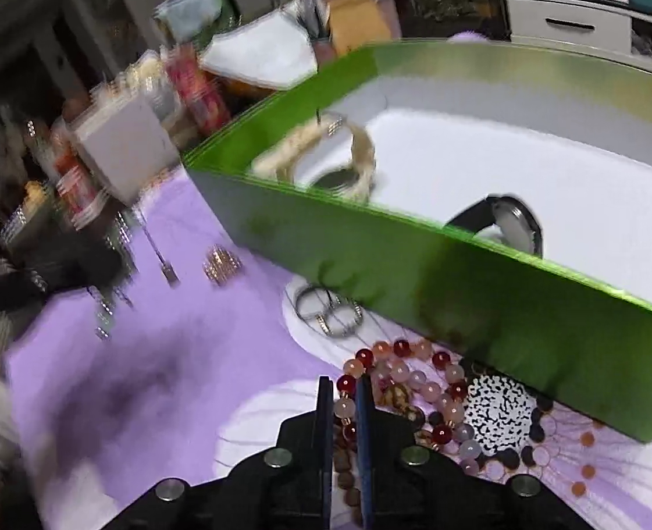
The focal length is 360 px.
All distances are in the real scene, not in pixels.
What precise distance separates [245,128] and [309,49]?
255 millimetres

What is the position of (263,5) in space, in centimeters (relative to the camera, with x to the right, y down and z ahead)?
(-53.7, -211.7, 231.6)

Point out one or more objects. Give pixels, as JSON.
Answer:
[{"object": "red-and-pink bead bracelet", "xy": [410, 377]}]

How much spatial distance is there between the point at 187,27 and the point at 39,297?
1.928 feet

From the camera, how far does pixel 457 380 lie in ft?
0.438

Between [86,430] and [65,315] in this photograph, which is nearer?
[86,430]

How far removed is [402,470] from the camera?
0.073m

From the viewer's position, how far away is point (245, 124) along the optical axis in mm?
224

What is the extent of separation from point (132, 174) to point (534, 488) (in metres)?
0.485

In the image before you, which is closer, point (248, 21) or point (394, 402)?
point (394, 402)

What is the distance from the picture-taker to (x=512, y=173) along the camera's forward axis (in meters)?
0.208

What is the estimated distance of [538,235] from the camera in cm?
13.8

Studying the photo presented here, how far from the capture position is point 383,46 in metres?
0.270

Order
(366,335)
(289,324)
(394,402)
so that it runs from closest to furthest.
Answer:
(394,402)
(366,335)
(289,324)

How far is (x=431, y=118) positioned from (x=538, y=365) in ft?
0.790

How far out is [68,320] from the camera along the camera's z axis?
281 millimetres

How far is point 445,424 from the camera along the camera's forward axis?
121 millimetres

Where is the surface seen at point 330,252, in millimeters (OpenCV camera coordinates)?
(2, -5, 154)
